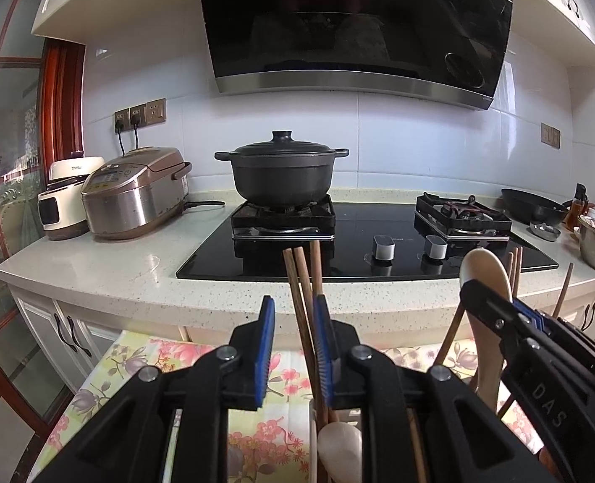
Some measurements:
[INFO] more distant: the white spoon near <339, 446> or the steel rice cooker near <134, 193>: the steel rice cooker
[INFO] more distant: the lidded black casserole pot near <280, 171> or point <418, 106>: point <418, 106>
[INFO] more distant: point <197, 142> or point <264, 175>: point <197, 142>
